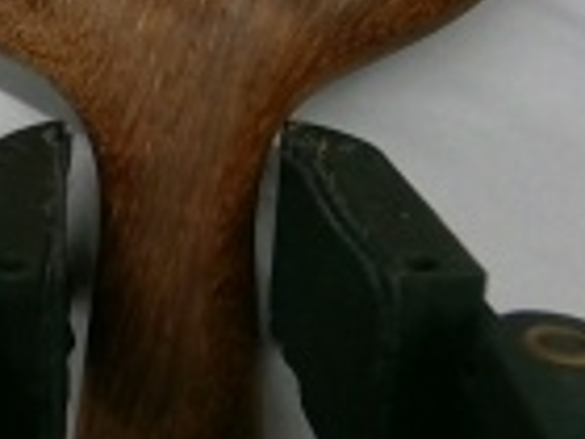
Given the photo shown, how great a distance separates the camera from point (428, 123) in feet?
0.388

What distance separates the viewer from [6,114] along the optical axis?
0.355ft

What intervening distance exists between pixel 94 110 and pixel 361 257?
0.030m

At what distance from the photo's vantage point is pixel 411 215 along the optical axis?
8.0cm

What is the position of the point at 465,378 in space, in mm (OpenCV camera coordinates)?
(12, 12, 74)

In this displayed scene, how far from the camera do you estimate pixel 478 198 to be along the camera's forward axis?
0.391ft

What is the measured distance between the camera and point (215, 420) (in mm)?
88

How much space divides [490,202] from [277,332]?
0.130 ft

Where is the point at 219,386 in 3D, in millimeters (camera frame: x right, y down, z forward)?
(-7, 16, 89)

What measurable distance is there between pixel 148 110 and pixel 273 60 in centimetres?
1.3

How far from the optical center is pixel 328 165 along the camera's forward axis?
0.086m

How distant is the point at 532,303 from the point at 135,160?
57 millimetres

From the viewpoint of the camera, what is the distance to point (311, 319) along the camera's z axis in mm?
84

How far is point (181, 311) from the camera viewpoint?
0.087m

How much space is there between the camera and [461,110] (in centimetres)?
11.9

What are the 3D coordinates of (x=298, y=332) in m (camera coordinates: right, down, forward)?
(0.000, 0.010, 0.087)
